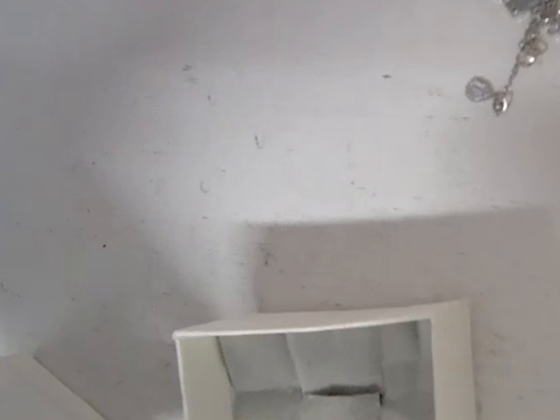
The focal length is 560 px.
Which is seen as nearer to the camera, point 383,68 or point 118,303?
point 383,68

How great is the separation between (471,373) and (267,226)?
75mm

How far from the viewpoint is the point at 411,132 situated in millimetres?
154

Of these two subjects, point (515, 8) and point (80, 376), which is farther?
point (80, 376)

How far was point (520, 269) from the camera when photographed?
0.445ft

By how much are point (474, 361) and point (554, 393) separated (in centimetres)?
2.3

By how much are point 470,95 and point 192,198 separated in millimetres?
94

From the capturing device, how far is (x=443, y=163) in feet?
0.487

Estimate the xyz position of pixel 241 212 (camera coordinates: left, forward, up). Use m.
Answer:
(0.009, 0.186, -0.001)

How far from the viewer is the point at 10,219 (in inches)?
9.61

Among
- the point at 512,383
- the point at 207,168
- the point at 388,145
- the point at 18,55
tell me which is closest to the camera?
the point at 512,383

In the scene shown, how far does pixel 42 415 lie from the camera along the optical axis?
207 millimetres

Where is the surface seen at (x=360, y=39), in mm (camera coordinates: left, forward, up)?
(-24, 164, 44)

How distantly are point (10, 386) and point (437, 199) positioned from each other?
151mm

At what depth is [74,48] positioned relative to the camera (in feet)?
0.741

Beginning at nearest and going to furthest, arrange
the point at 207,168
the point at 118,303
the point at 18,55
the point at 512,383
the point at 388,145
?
the point at 512,383
the point at 388,145
the point at 207,168
the point at 118,303
the point at 18,55

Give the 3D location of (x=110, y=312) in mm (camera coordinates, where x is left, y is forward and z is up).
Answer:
(53, 217, -33)

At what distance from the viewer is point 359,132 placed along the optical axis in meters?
0.163

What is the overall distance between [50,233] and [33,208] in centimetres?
1.1

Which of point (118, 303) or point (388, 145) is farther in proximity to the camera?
point (118, 303)

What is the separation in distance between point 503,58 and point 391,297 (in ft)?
0.221

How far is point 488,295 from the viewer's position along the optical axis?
0.461 ft

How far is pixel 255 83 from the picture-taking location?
0.183 metres
